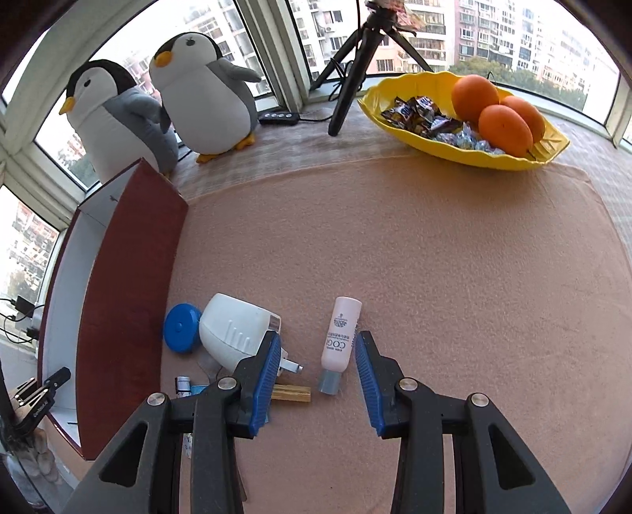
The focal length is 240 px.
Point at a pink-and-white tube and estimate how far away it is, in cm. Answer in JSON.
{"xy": [340, 335], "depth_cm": 16.8}
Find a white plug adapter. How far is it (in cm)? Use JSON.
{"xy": [237, 332], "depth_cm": 15.0}
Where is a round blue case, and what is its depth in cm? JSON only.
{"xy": [181, 328], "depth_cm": 20.5}
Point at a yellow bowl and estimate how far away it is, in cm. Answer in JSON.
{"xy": [509, 158], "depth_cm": 15.6}
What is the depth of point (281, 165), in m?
0.284
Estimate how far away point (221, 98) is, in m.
0.243
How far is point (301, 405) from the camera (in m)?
0.171
